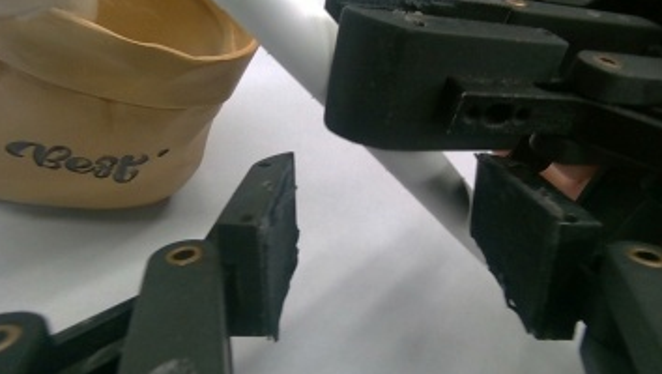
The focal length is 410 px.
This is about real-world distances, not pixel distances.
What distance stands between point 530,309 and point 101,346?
0.073 meters

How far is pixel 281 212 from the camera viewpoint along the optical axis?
8.6 centimetres

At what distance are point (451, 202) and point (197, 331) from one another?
2.46 inches

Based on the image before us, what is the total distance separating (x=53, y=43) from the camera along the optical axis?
87mm

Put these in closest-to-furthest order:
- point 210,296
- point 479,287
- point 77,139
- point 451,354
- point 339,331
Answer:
1. point 210,296
2. point 77,139
3. point 339,331
4. point 451,354
5. point 479,287

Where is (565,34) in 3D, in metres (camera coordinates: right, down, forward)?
(0.056, -0.037, 0.094)

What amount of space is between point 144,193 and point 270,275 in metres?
0.082

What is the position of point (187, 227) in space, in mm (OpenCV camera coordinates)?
(-55, 16, 159)

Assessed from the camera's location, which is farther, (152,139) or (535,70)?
(152,139)

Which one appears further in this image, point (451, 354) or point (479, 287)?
point (479, 287)

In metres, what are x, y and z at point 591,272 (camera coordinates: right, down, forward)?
(0.044, 0.014, 0.067)

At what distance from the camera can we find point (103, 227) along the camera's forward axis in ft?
0.466

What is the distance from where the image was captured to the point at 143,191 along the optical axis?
0.137m

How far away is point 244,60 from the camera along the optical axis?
11.4 cm

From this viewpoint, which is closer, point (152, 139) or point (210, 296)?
point (210, 296)

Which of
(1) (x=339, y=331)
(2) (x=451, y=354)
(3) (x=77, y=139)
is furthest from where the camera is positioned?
(2) (x=451, y=354)

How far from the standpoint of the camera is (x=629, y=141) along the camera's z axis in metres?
0.068

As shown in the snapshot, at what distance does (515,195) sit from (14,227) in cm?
14.3

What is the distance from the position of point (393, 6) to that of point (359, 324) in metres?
0.138

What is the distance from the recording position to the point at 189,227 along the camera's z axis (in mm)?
160

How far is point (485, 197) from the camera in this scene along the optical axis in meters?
0.087

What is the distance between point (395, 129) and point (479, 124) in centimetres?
1.5

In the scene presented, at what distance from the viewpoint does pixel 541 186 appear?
0.075 meters
